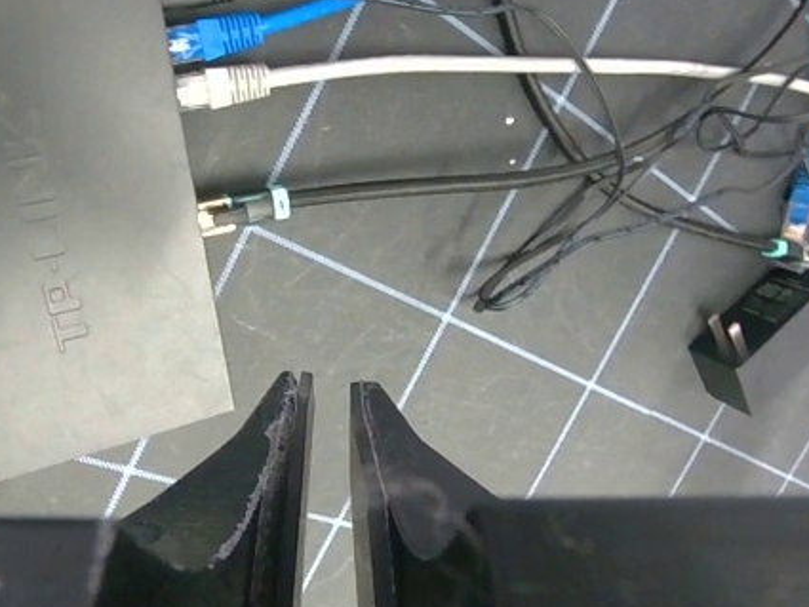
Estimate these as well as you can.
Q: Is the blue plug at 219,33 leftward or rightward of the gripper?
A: left
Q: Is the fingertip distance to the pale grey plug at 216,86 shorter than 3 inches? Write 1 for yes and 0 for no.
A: 0
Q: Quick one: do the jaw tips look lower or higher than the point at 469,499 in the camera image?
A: higher
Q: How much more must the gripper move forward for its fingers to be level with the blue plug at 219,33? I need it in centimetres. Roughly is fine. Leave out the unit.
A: 14
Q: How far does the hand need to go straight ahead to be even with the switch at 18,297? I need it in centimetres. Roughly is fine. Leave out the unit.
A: 7
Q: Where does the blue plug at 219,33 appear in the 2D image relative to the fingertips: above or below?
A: above
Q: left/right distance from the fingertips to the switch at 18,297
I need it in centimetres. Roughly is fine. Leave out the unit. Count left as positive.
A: 10
